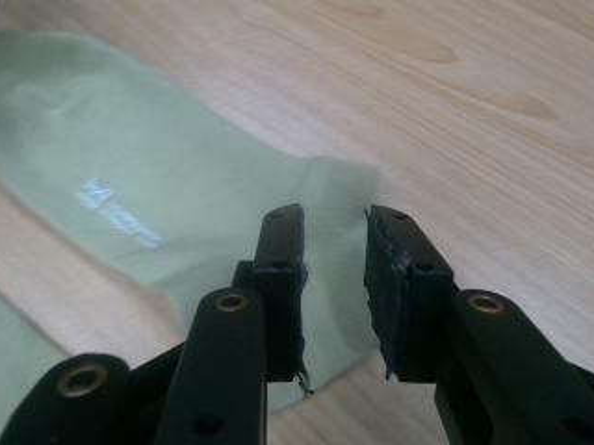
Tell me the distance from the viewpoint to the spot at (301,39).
approximately 19.0 centimeters
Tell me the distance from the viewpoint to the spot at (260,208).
approximately 15.8 centimeters
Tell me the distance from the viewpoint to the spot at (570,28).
approximately 19.7 centimeters
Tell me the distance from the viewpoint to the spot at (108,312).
approximately 14.5 centimeters
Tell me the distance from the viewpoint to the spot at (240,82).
approximately 18.1 centimeters
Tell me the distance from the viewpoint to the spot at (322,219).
approximately 13.8 centimeters
